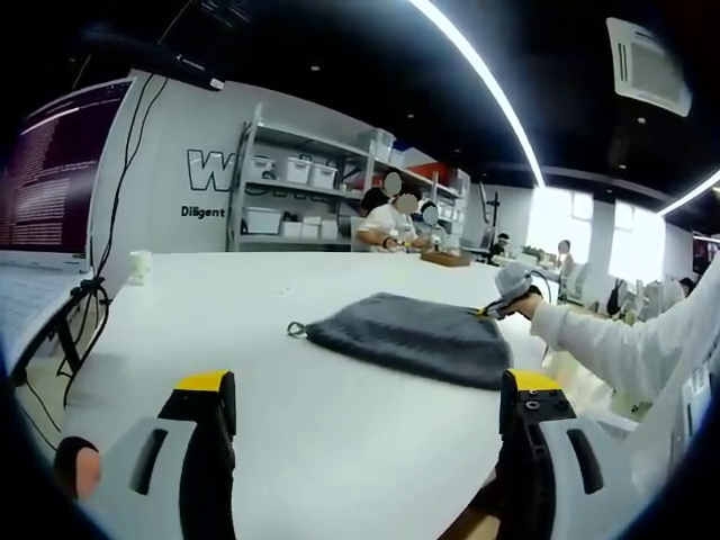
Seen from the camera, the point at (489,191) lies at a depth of 5.74 metres.
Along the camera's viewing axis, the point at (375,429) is 0.21 metres out.
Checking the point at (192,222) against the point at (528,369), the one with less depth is the point at (528,369).
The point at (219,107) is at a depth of 1.87 metres.
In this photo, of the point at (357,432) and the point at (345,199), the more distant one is the point at (345,199).
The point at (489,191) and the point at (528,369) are 6.72 metres apart.
